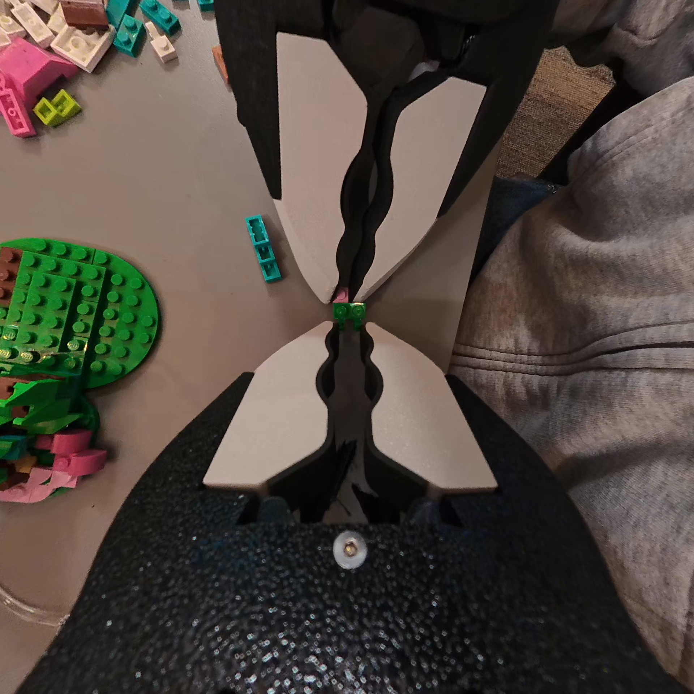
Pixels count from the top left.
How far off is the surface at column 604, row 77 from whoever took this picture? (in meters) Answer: Approximately 1.048m.
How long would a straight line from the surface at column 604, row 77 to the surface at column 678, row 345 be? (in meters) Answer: I'd say 1.570m.
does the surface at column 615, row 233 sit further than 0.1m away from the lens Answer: yes
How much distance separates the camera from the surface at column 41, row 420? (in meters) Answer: Maybe 0.107m.
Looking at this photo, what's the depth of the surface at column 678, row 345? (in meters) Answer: 0.108m, roughly.
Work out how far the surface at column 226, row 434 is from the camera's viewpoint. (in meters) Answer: Estimated at 0.074m.
